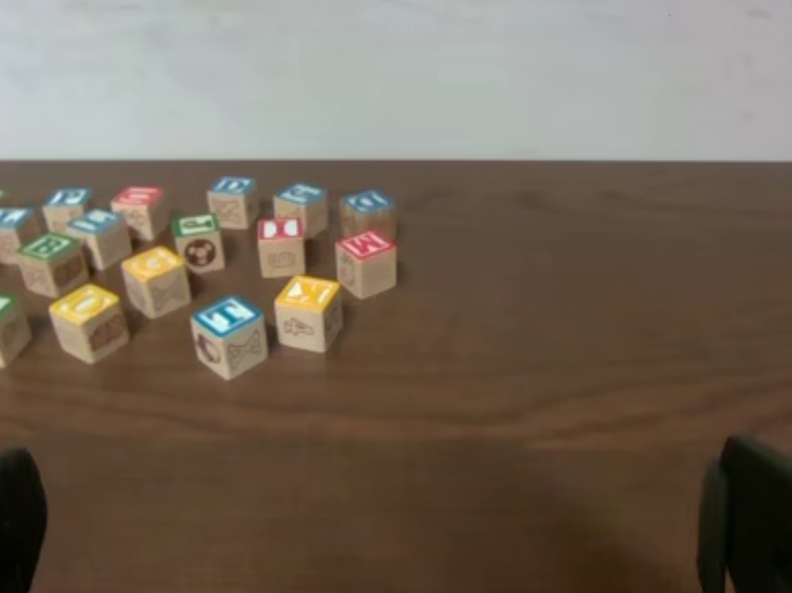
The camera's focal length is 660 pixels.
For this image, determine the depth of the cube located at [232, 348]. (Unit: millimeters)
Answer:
353
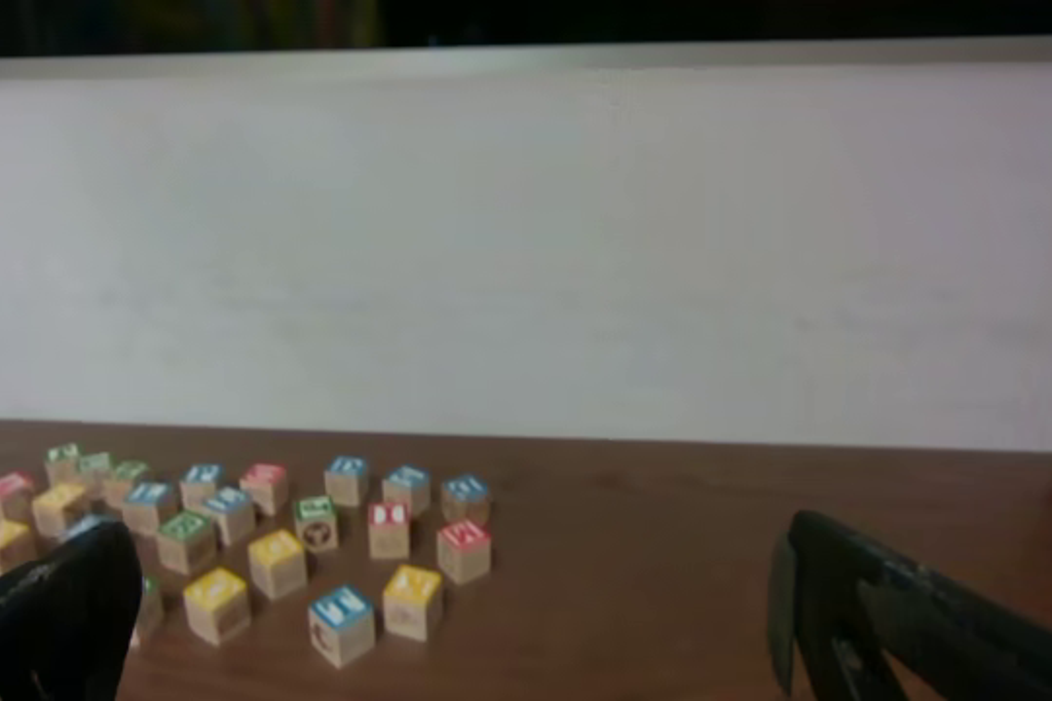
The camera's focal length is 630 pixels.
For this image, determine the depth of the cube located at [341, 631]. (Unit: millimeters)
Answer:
376
